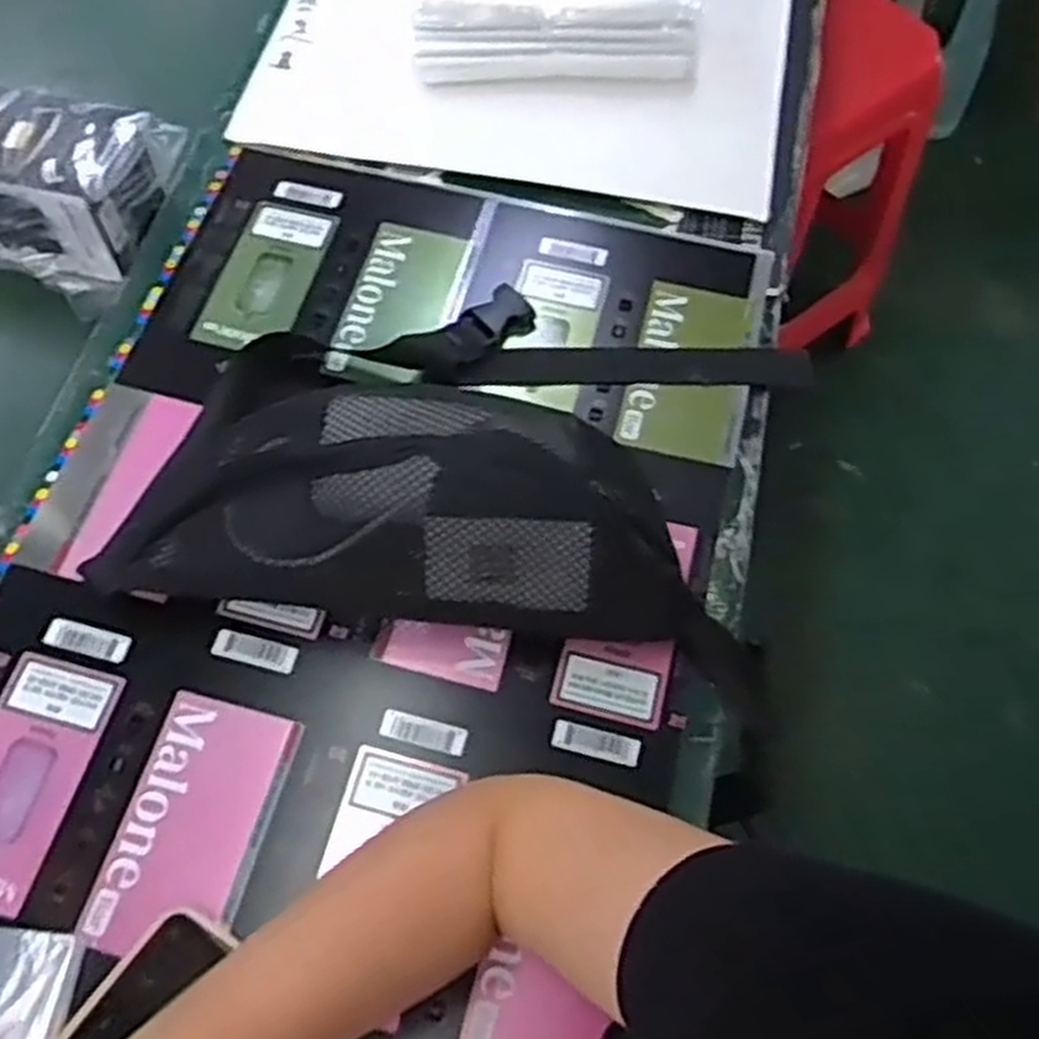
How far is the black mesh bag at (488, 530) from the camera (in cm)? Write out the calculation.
Endpoints: (82, 566), (764, 706)
Real size ≈ 36.7 cm
Size in the image = √((764 - 82)² + (706 - 566)²) = 696 px
Focal length ≈ 960 px
Distance from the camera = focal length · real size / size in the image = 960 · 36.7 / 696 = 50.6 cm
